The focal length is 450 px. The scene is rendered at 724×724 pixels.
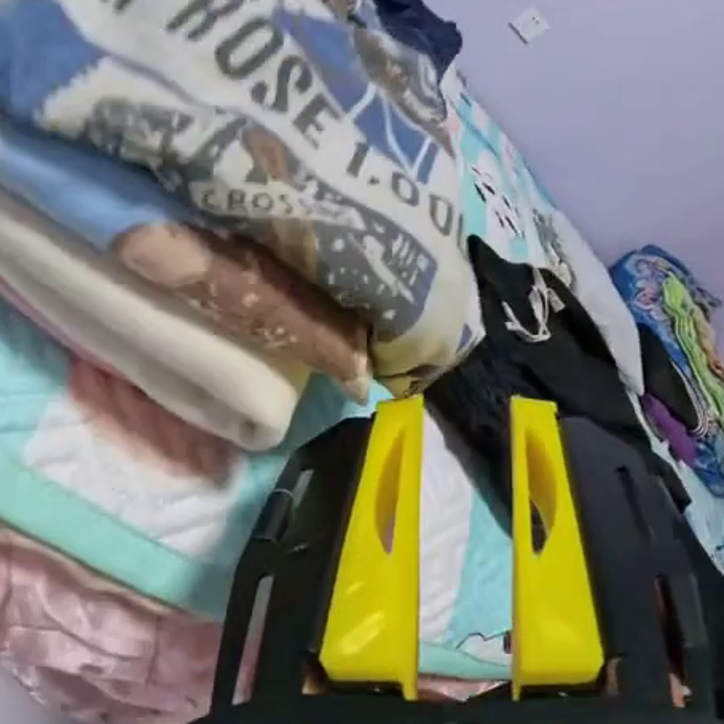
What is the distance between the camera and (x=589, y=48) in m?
1.30

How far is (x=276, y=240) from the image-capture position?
12.1 cm

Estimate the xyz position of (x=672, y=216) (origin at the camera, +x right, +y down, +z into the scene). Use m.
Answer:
(1.341, -0.694, 1.630)

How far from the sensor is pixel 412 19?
572mm

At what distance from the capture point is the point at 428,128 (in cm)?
18.7

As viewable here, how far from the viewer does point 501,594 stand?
0.27m

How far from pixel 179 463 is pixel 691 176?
7.001 feet

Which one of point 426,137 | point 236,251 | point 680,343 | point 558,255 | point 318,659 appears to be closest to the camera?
point 318,659

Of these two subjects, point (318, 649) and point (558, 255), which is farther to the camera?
point (558, 255)

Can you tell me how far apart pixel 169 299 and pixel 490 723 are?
12.6 cm

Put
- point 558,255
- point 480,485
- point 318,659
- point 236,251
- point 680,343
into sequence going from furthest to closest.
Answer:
point 680,343 > point 558,255 > point 480,485 > point 236,251 > point 318,659

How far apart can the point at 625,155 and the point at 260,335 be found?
1954 millimetres

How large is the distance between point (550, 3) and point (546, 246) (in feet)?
3.46

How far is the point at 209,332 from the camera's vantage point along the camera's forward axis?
0.13 meters

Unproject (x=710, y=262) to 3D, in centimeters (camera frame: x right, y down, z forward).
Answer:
(165.7, -53.4, 172.0)

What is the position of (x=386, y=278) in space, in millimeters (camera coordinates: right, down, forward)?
(7, -25, 133)

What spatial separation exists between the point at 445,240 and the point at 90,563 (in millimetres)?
172

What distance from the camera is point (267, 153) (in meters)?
0.12

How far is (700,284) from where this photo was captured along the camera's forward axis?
5.812 feet

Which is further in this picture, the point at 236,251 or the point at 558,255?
the point at 558,255

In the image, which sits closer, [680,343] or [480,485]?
[480,485]

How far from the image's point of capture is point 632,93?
53.33 inches

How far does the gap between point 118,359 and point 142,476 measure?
49 mm
